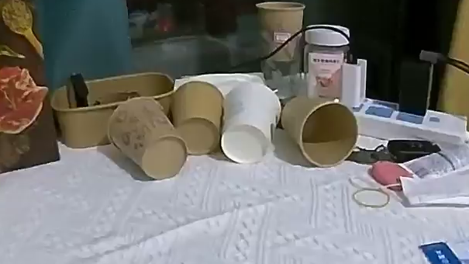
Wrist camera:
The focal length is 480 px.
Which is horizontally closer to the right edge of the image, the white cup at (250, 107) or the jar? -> the jar
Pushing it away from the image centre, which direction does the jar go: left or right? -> right
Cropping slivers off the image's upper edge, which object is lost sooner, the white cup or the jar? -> the jar
